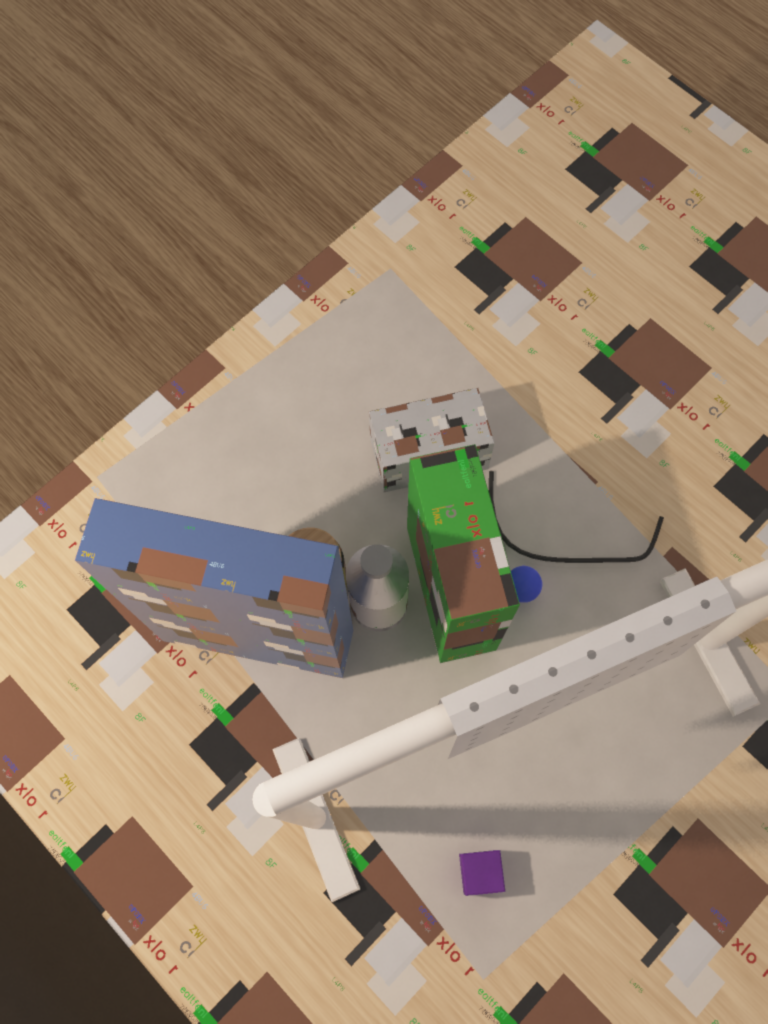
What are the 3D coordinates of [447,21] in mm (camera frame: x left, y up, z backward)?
(-157, 1210, -2435)

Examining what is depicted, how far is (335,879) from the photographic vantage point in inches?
38.41

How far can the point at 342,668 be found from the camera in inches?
40.30

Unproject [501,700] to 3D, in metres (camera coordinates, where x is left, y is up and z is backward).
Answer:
(-0.076, -0.121, -0.635)

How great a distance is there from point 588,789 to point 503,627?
0.21m

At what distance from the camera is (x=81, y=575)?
109.2cm

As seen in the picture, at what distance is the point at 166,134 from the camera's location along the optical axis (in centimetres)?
233.2

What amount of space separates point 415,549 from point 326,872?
1.111 feet

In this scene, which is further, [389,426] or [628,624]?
[389,426]

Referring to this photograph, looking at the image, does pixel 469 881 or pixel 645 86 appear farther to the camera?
pixel 645 86

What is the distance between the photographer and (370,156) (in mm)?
2306

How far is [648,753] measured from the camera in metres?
1.02

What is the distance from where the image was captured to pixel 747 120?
7.645 feet

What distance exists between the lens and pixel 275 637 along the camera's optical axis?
905 millimetres

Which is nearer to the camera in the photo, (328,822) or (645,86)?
(328,822)

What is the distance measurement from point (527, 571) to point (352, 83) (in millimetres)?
1734

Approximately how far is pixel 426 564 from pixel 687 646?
0.976 ft
